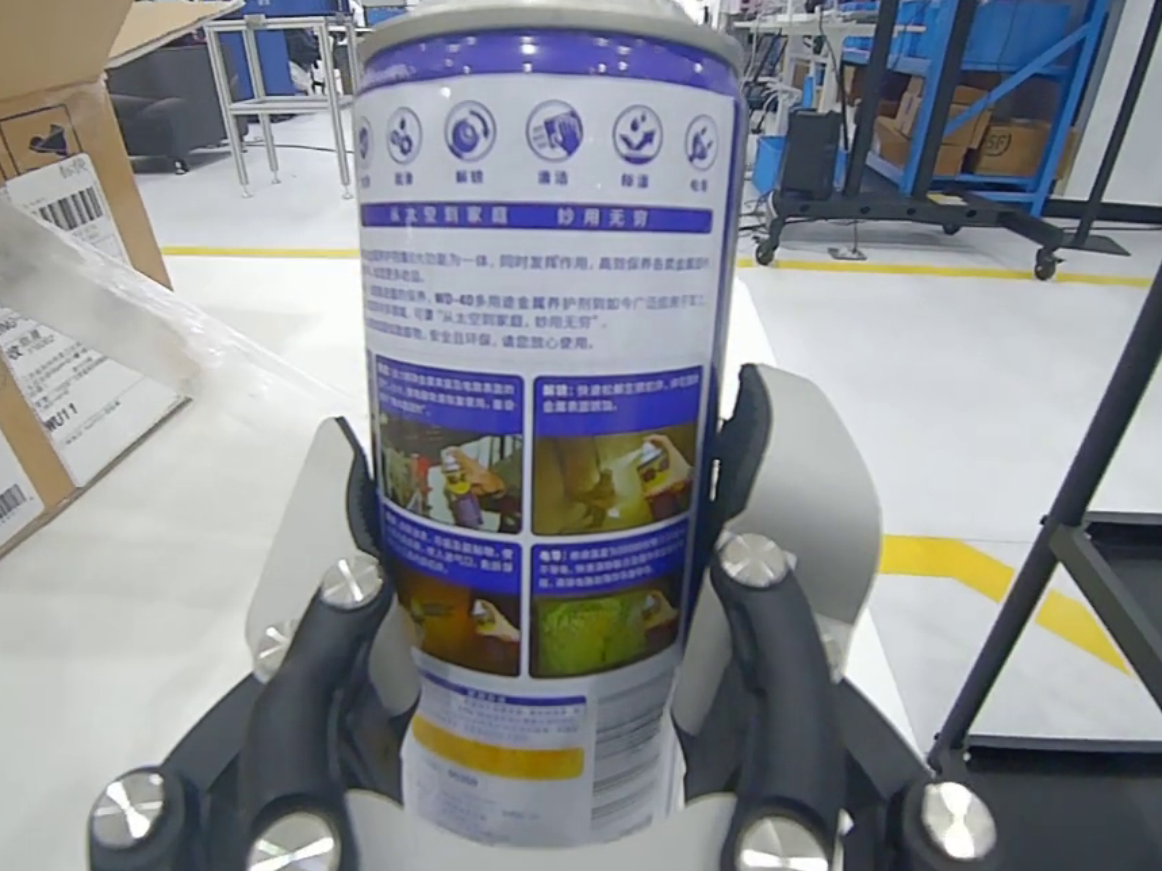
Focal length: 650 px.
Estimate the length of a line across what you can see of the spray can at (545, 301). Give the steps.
Actual size ≈ 5.3 cm
Edges: (365, 301), (728, 301)
Apparent size = 728 - 365 = 363 px
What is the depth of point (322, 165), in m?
3.88
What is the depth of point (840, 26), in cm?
249.0
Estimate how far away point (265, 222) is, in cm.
296.7
